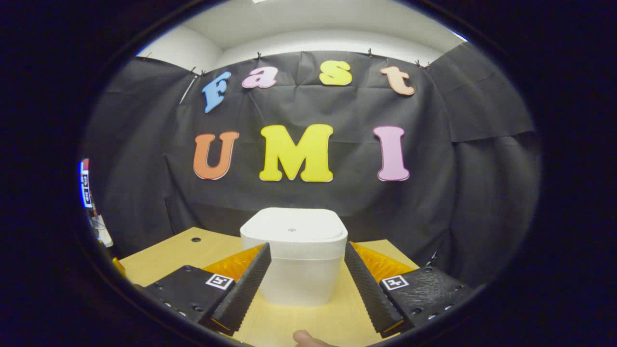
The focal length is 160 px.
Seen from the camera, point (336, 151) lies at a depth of 69.9 cm.
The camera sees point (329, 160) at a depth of 70.3 cm.
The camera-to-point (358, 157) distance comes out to 69.0 cm.
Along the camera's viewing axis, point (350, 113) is 69.8 cm out.
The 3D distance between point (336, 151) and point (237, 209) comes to 60.2 cm.
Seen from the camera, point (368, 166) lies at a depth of 67.7 cm.
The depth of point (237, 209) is 72.3 cm.
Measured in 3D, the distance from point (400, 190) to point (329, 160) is 39.3 cm.
